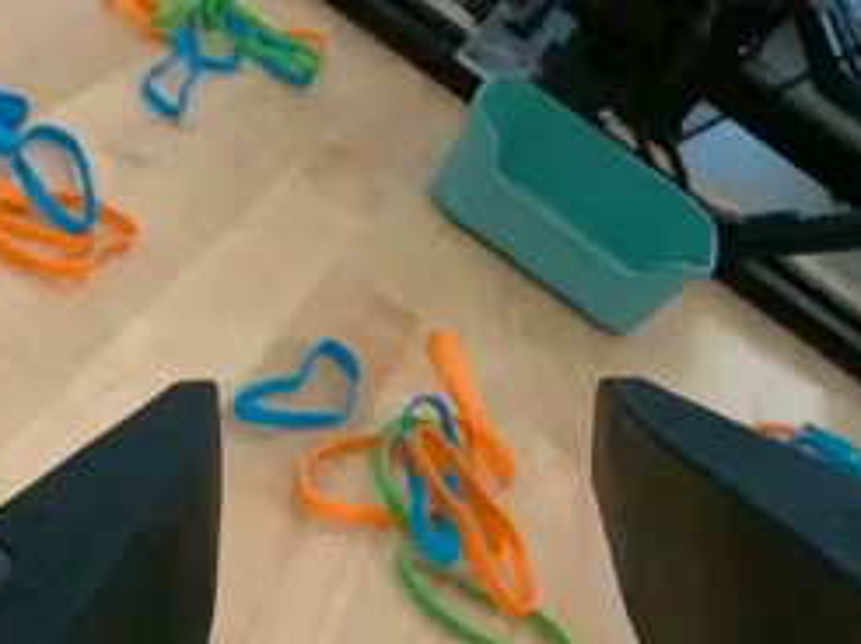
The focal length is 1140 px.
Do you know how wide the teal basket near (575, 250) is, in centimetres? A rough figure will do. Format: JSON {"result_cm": 14}
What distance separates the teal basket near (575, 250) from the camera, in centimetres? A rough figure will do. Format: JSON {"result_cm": 60}
